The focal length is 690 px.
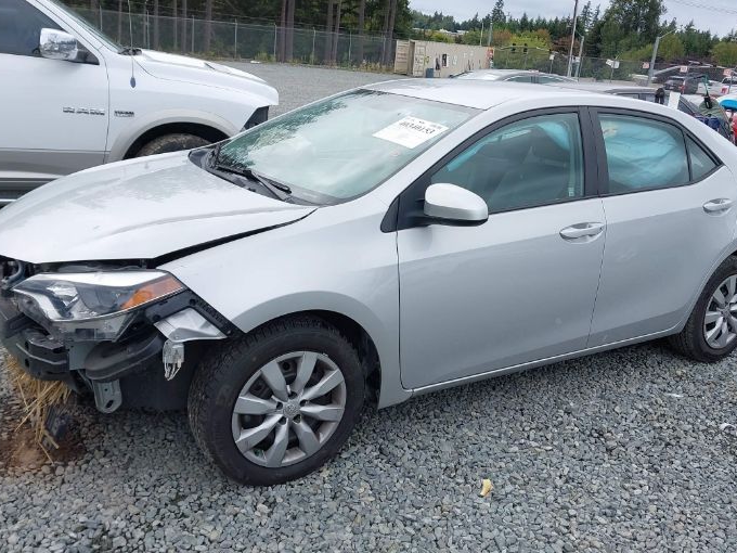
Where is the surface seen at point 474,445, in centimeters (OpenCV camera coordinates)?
(50, 80, 326)

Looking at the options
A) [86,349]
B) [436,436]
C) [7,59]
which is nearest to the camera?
[86,349]

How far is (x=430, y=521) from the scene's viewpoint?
9.03ft

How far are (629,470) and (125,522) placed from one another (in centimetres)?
217

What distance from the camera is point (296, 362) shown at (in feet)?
9.02

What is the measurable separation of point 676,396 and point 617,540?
1414 millimetres

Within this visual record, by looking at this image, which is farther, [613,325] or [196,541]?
[613,325]

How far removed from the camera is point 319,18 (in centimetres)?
5472

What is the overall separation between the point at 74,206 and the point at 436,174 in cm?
157

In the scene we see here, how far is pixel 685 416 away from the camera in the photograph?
3.64 meters

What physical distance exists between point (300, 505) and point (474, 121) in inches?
72.3

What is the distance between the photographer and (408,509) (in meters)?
2.81

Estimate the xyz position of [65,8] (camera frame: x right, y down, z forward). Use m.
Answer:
(-2.36, -2.10, 5.42)

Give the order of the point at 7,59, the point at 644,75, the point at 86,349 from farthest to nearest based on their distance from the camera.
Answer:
the point at 644,75
the point at 7,59
the point at 86,349

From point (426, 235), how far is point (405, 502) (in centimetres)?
110

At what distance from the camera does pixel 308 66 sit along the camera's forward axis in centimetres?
4106

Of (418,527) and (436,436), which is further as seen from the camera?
(436,436)

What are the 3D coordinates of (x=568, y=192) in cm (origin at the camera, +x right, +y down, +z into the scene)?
(100, -42, 338)

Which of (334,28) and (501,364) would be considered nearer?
(501,364)

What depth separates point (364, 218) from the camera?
9.27 ft

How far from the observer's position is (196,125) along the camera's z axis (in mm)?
5706

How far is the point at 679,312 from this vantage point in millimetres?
3894

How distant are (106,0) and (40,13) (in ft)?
160
